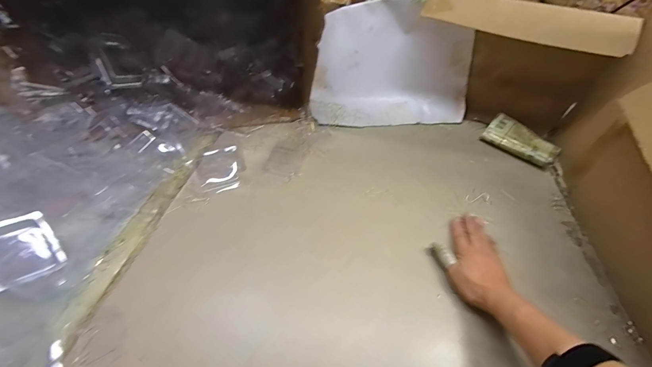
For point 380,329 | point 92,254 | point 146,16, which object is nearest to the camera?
point 380,329

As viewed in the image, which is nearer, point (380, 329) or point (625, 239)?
point (380, 329)

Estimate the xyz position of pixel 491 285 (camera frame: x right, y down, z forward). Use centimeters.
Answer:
(22.1, 13.6, 37.4)

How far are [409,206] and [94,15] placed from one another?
2.249 ft

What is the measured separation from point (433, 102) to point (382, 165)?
0.867 ft

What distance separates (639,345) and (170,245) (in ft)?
2.235

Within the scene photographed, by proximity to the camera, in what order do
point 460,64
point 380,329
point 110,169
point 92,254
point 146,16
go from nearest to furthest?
point 380,329, point 92,254, point 110,169, point 146,16, point 460,64

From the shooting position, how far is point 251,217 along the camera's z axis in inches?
18.98

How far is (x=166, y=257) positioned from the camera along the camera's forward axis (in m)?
0.434

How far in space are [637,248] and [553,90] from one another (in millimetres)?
368

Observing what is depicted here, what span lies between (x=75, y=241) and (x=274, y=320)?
1.081ft

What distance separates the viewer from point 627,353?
0.380 meters

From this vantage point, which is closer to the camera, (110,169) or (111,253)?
(111,253)

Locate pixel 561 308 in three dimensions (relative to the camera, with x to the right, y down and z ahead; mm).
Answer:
(347, 184, 414)

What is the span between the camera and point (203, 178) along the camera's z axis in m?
0.540

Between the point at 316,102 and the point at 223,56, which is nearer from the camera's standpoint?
the point at 223,56

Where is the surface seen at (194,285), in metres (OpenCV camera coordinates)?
(-0.191, 0.148, 0.410)

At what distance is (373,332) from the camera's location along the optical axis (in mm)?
377

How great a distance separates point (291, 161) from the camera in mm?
576

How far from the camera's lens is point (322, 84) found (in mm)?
740

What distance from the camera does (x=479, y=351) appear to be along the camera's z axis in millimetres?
370

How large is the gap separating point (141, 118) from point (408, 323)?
0.577m

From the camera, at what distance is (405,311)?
394 millimetres
